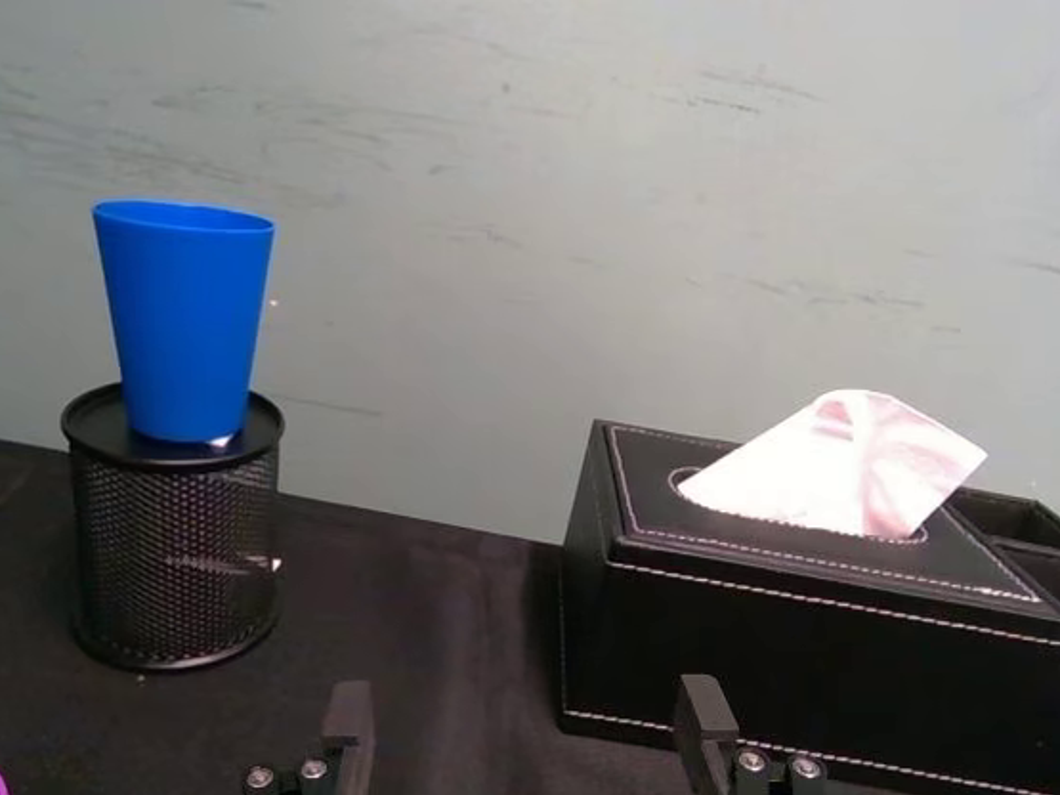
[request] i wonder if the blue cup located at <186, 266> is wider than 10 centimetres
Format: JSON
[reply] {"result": false}
